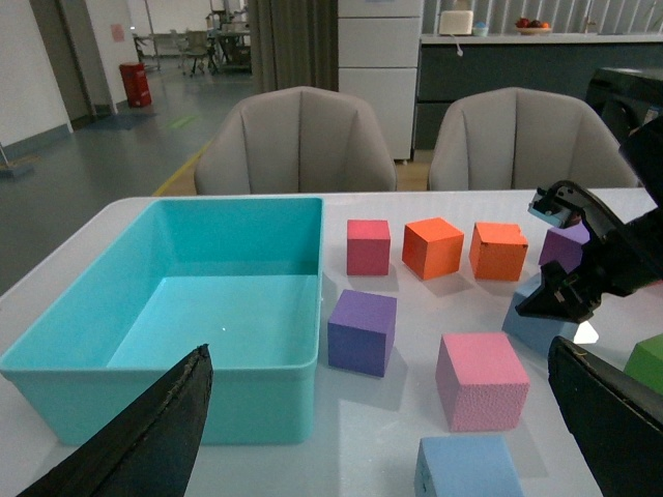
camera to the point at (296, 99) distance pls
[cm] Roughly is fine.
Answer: 104 centimeters
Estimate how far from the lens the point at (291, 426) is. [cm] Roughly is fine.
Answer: 34 centimeters
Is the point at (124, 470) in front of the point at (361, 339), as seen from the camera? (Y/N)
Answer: Y
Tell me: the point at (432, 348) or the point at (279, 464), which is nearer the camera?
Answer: The point at (279, 464)
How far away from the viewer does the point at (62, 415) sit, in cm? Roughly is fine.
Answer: 32 centimeters
